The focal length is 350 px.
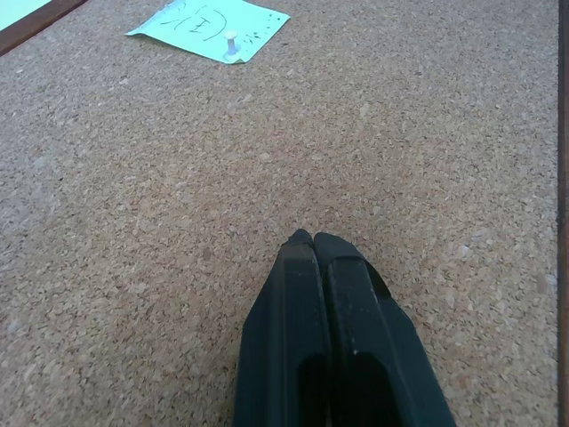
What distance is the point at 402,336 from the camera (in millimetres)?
64

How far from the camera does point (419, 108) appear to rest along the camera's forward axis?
0.14 m

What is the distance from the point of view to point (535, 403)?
81mm

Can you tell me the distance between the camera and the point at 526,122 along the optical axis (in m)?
0.13

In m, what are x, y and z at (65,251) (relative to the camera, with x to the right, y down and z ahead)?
(-0.070, 0.011, 0.110)

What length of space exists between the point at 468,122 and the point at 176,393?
0.446 ft

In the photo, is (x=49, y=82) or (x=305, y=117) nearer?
(x=305, y=117)

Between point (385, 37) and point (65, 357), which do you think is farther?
point (385, 37)

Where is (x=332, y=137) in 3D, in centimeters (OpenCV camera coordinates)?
(1.8, -3.0, 13.4)

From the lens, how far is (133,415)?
0.273 feet

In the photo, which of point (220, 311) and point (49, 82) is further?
point (49, 82)

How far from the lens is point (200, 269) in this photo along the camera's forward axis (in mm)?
104

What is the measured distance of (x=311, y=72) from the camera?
0.518 ft

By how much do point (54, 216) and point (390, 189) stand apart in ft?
0.38

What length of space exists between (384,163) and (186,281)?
7.8cm

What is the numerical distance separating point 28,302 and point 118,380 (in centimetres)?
3.9

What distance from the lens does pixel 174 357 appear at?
0.09 m

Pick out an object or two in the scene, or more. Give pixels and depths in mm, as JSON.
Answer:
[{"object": "white pushpin", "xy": [231, 44], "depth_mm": 169}]
